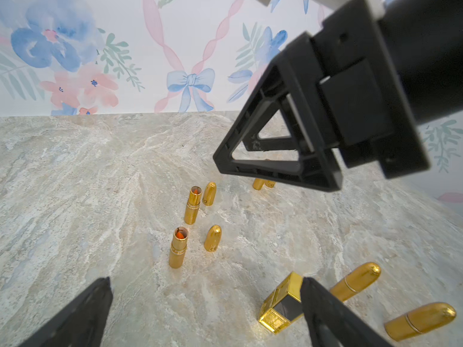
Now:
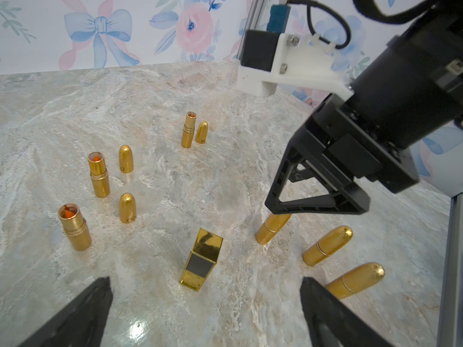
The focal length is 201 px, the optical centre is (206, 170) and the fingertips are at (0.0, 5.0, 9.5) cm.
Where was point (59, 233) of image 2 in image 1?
[158, 249]
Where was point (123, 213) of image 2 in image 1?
[209, 242]
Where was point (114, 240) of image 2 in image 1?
[199, 265]
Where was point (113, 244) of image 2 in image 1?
[199, 268]
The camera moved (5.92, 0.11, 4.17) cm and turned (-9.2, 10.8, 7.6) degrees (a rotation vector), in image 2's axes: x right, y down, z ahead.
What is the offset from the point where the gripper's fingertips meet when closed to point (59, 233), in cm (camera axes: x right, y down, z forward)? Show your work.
Same point in image 1: (158, 249)
Lens distortion: small
Without the rotation = (158, 249) rotated by (9.2, -10.8, -7.6) degrees = (129, 225)
Shift in x = 129 - 59 = 70 px
Pixels from centre = 129 - 206 = -77 px
Depth = (focal length × move right - pixels from centre × move ahead) / shift = (201 × 5.92 - (-77) × 4.17) / 70 = (1189.92 - (-321.09)) / 70 = 1511.01 / 70 = 21.6 cm
Right of the camera ≈ -15.8 cm
Down from the camera ≈ 6.4 cm
Offset = (right, down, depth) - fingertips = (-15.8, 6.4, 21.6) - (0.0, 5.0, 9.5) = (-15.8, 1.4, 12.1) cm
Between the fingers? no
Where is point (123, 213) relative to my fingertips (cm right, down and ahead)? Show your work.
Same point in image 1: (209, 242)
Lens distortion: small
Without the rotation = (209, 242) rotated by (9.2, -10.8, -7.6) degrees = (179, 209)
Shift in x = 179 - 123 = 56 px
Pixels from centre = 179 - 206 = -27 px
Depth = (focal length × move right - pixels from centre × move ahead) / shift = (201 × 5.92 - (-27) × 4.17) / 56 = (1189.92 - (-112.59)) / 56 = 1302.51 / 56 = 23.3 cm
Right of the camera ≈ -9.5 cm
Down from the camera ≈ 4.6 cm
Offset = (right, down, depth) - fingertips = (-9.5, 4.6, 23.3) - (0.0, 5.0, 9.5) = (-9.5, -0.4, 13.8) cm
Between the fingers? no
